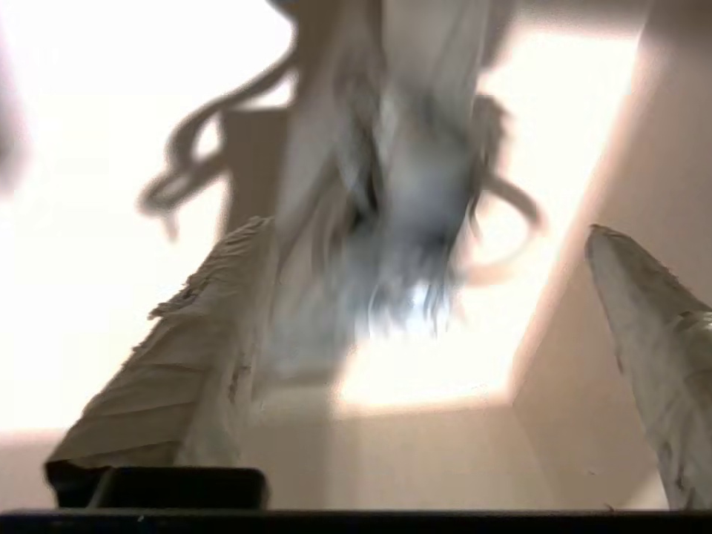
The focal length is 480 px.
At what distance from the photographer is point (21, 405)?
0.318 m

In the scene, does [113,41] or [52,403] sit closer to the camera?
[113,41]

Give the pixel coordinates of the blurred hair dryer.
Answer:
(394, 185)

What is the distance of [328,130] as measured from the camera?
22.7 cm

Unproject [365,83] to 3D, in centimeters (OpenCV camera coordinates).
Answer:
(0.5, -8.5, 22.2)

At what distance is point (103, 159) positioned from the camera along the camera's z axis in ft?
0.754

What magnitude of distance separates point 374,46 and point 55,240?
7.24 inches

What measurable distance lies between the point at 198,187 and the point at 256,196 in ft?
0.089

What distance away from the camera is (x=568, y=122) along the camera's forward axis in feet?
0.848

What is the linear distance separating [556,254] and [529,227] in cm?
3.2

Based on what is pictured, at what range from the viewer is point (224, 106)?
216 mm

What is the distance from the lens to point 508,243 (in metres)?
0.298

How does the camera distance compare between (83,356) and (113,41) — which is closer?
(113,41)

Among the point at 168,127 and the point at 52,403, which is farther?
the point at 52,403

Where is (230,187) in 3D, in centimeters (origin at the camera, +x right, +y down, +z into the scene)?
(-6.0, -3.8, 23.5)

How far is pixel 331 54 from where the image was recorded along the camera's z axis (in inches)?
8.44

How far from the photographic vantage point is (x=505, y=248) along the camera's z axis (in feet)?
0.983
